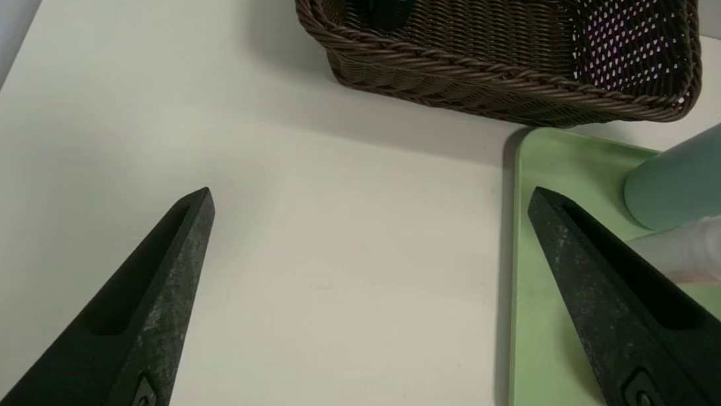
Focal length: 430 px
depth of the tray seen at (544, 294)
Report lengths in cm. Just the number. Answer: 35.8
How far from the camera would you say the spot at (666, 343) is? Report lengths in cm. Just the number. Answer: 7.6
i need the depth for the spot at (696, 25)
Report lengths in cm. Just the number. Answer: 34.1
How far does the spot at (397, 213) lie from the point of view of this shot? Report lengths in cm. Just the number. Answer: 35.7
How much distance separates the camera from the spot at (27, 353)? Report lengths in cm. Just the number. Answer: 27.1
